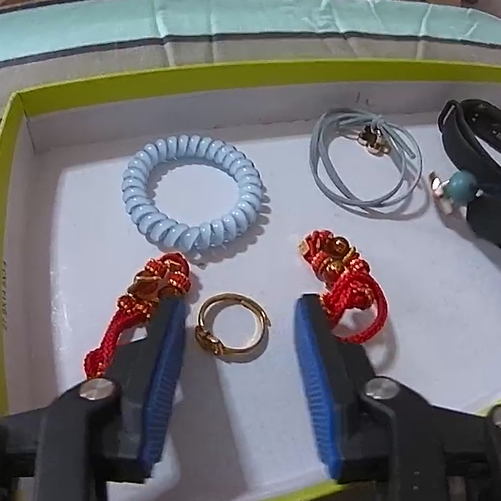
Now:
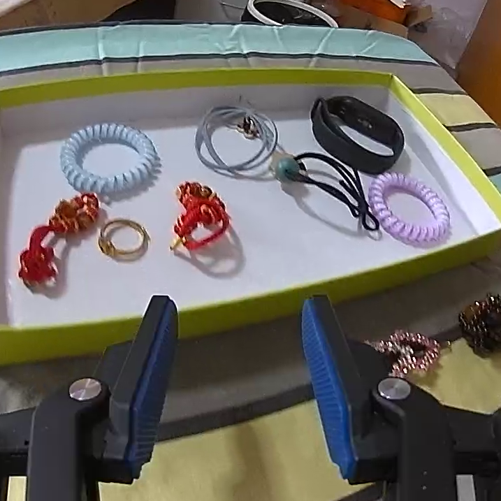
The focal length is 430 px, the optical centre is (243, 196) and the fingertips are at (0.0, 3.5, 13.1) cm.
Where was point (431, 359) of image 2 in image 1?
out of view
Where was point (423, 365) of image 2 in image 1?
out of view
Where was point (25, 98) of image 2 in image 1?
[65, 100]
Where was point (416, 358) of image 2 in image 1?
out of view
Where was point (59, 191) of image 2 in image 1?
[125, 243]
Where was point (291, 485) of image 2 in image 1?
out of view
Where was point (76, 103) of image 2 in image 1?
[137, 105]
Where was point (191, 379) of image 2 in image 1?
out of view
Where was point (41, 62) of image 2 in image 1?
[82, 42]
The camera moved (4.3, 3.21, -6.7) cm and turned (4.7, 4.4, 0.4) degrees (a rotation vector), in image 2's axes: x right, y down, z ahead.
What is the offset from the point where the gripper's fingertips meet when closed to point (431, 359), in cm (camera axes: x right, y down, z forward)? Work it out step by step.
In image 1: out of view, so can't triangulate
Depth ≈ 17.3 cm
Right of the camera ≈ 8.6 cm
Down from the camera ≈ 7.4 cm
From the fingertips = (right, down, depth) - fingertips = (8.6, 7.4, 17.3) - (0.0, 3.5, 13.1) = (8.6, 3.9, 4.2) cm
Would closing now pinch that exact spot? no
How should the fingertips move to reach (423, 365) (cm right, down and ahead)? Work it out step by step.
In image 1: out of view, so can't triangulate
Depth ≈ 17.1 cm
Right of the camera ≈ 8.1 cm
Down from the camera ≈ 7.6 cm
From the fingertips = (right, down, depth) - fingertips = (8.1, 7.6, 17.1) - (0.0, 3.5, 13.1) = (8.1, 4.1, 4.0) cm
Would closing now pinch that exact spot? no
